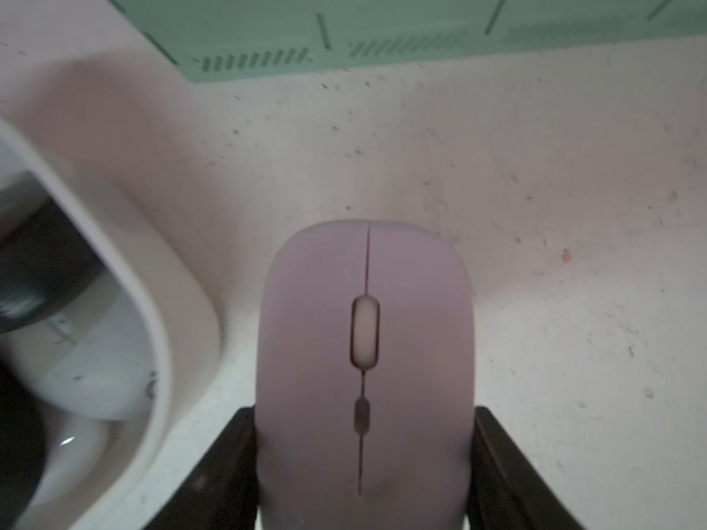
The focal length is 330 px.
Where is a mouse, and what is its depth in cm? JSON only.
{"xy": [366, 327], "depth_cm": 8.1}
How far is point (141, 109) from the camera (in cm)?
18.8
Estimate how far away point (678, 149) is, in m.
0.175
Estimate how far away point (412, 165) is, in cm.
18.0
